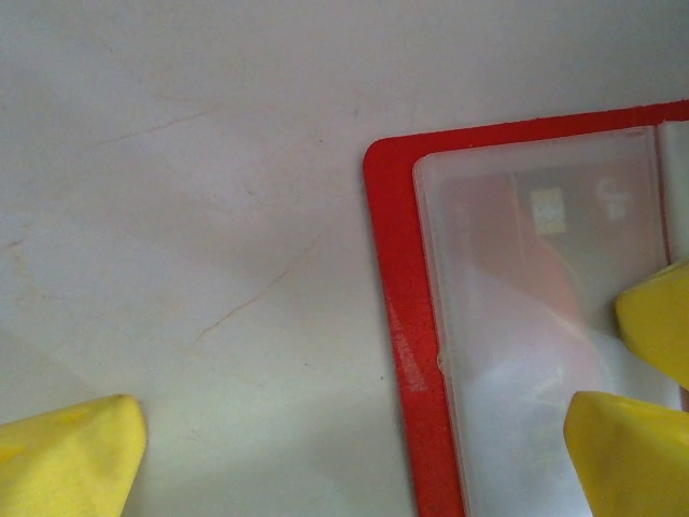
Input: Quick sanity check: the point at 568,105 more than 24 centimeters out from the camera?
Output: no
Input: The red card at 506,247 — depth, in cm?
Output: 10.6 centimeters
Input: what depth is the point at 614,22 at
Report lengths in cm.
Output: 11.0 centimeters
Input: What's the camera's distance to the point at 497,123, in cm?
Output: 10.6 centimeters
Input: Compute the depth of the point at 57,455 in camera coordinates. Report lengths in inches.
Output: 2.8 inches
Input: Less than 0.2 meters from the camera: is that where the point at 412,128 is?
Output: yes
